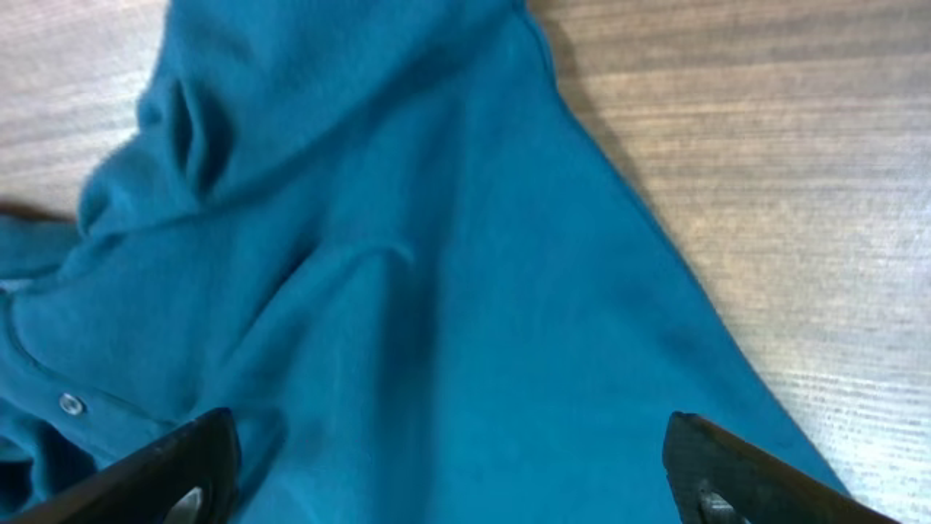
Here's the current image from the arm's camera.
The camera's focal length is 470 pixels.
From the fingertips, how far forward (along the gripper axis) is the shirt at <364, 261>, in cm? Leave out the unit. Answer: 11.5
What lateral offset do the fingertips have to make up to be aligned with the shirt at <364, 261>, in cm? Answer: left by 4.3
